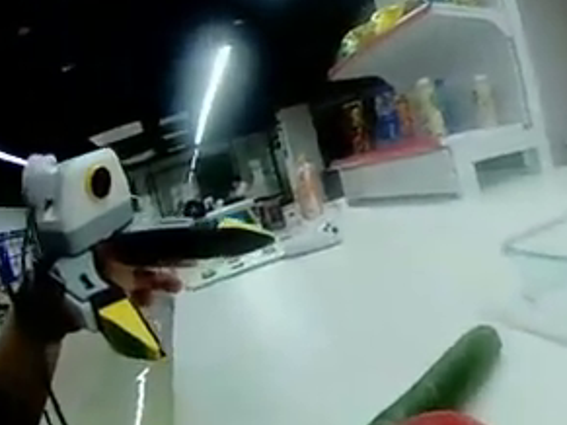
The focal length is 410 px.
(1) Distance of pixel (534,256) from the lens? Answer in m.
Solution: It's about 0.269 metres away.
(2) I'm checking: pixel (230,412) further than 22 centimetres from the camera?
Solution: yes
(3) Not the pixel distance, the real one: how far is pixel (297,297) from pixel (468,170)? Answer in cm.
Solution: About 64.9 centimetres apart.
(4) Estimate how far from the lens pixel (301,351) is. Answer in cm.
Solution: 39.1 centimetres or so.
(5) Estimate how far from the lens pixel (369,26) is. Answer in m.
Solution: It's about 1.348 metres away.
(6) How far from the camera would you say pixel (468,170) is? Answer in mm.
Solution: It's about 984 millimetres away.
